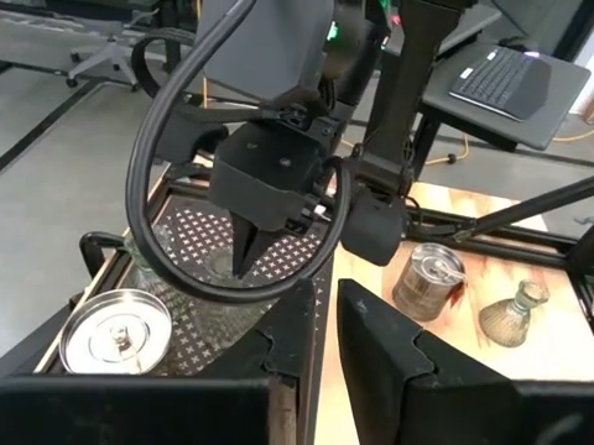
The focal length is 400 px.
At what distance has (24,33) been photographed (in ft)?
9.607

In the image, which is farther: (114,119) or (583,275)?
(114,119)

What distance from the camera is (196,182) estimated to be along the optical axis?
0.722 metres

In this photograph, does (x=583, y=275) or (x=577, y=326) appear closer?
(x=577, y=326)

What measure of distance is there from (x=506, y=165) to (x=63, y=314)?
250.2 centimetres

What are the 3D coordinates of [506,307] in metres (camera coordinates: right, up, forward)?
(0.299, -0.121, 0.577)

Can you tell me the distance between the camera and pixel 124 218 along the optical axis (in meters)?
1.758

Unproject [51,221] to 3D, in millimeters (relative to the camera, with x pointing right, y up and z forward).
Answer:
(-1061, 2, 1687)

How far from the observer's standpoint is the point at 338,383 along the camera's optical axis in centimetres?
50.5

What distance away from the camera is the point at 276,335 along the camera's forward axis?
0.071 meters

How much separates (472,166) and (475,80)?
150.7cm

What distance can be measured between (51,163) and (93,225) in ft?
1.735

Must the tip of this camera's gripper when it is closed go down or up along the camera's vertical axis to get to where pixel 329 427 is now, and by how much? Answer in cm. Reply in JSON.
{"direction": "down", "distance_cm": 22.0}

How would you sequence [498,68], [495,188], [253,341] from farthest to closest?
[495,188]
[498,68]
[253,341]

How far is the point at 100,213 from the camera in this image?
5.782ft

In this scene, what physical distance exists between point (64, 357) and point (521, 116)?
1021 millimetres

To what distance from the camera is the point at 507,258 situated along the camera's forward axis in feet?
2.316

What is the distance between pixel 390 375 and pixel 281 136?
0.190 m

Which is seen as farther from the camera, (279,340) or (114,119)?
(114,119)

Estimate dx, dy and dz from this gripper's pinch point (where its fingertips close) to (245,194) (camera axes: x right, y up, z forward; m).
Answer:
(-0.035, 0.035, 0.104)

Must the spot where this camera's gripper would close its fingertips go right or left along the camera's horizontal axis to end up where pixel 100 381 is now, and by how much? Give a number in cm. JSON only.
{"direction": "left", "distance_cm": 2.4}

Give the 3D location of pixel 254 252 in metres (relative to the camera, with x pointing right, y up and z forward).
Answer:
(-0.033, -0.023, 0.306)

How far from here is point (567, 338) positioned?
603 mm

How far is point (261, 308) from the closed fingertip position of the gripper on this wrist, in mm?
315

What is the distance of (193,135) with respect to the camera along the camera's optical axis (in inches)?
10.64

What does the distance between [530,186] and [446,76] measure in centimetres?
164.2

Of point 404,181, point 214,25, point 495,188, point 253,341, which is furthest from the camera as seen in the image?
point 495,188
